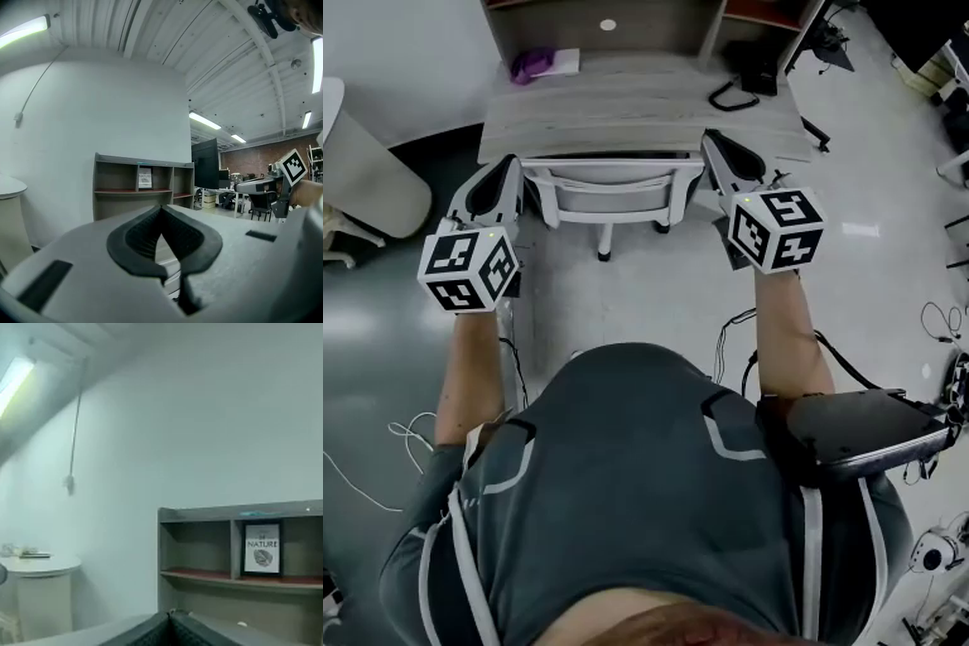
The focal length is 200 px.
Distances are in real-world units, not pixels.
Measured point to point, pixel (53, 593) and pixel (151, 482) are 2.6 feet apart.
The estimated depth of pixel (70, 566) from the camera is 3.2 feet.
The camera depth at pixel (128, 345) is 4.9 feet.
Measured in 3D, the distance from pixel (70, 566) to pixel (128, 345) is 5.4 feet.
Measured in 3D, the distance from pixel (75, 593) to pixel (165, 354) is 5.8 feet.
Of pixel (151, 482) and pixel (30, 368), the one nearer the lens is pixel (151, 482).
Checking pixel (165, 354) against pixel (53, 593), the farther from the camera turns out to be pixel (165, 354).
